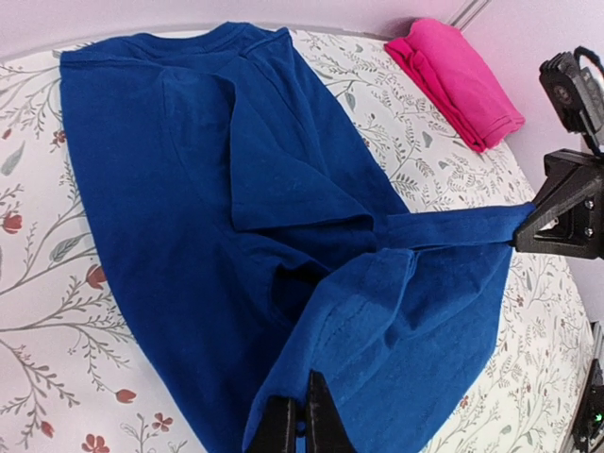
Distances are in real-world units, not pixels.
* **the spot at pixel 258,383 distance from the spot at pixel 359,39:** 46.8 centimetres
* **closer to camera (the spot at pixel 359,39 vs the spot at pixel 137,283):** the spot at pixel 137,283
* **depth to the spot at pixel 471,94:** 42.2 centimetres
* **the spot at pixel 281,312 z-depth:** 19.1 centimetres
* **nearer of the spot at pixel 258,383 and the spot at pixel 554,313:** the spot at pixel 258,383
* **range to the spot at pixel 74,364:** 14.3 centimetres
